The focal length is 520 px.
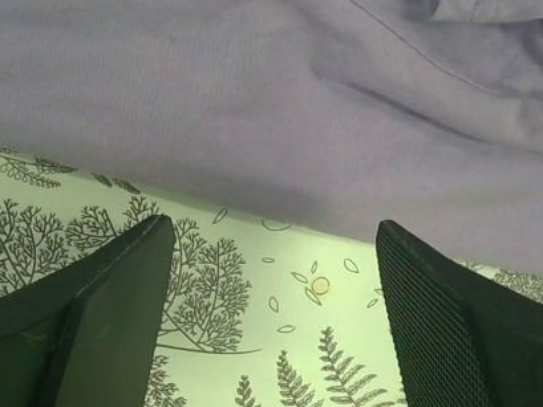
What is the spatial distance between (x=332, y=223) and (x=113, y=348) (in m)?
0.111

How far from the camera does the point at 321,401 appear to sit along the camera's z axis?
21.9 centimetres

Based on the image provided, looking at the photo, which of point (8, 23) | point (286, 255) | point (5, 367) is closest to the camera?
point (5, 367)

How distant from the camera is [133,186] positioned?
0.175 meters

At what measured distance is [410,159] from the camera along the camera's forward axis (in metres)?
0.199

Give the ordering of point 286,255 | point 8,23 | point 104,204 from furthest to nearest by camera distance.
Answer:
point 286,255
point 104,204
point 8,23

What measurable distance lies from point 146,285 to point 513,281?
0.170 m

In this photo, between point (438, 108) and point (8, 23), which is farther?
point (438, 108)

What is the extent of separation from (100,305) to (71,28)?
0.100m

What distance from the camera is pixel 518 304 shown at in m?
0.086

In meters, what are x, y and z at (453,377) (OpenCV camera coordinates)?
(0.029, 0.028, 0.085)

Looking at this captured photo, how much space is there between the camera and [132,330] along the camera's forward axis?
114 mm

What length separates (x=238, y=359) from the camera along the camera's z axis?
204 millimetres

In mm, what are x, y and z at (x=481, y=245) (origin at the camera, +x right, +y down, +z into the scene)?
(88, 18, 218)

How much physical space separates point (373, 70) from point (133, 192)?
0.300 feet

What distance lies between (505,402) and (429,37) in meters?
0.138

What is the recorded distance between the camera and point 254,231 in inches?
7.52

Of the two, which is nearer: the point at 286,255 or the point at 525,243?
the point at 286,255

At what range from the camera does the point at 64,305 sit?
0.084 meters

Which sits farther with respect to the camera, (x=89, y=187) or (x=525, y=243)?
(x=525, y=243)

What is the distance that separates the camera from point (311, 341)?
0.689ft

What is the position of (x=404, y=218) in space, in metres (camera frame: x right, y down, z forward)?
(0.052, 0.006, 0.205)

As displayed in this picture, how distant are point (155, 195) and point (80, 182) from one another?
0.081 ft
